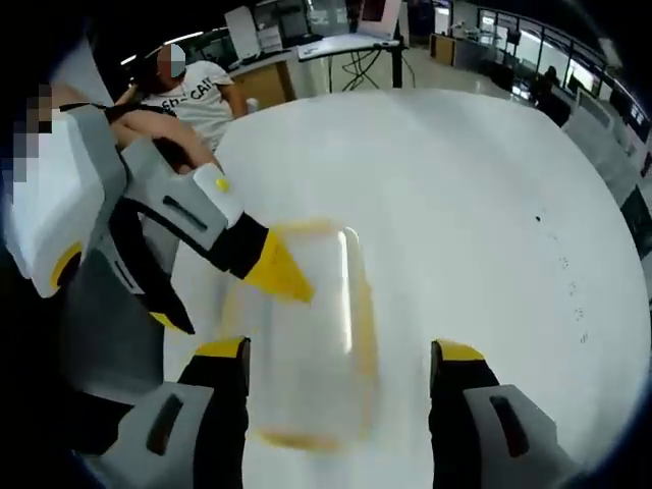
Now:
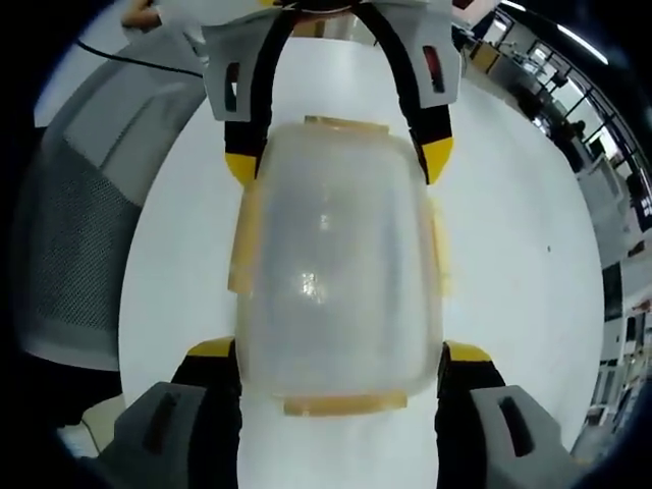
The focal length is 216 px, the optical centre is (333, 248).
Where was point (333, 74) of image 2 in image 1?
[287, 142]
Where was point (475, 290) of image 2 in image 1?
[441, 293]
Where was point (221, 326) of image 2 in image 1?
hidden
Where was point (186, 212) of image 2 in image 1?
[199, 287]
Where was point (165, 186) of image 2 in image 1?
[181, 271]
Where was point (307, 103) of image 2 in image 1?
[268, 179]
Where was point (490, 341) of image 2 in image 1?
[475, 337]
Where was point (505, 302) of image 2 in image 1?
[486, 293]
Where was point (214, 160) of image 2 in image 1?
hidden
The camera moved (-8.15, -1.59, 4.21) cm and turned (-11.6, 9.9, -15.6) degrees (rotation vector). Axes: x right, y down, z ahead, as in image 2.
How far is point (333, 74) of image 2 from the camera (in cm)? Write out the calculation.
Same point in image 1: (287, 142)
Lens distortion: too large to triangulate
Estimated depth ~ 27.0 cm
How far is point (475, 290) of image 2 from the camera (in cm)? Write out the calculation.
Same point in image 1: (441, 293)
Lens distortion: too large to triangulate
Estimated depth ~ 18.7 cm
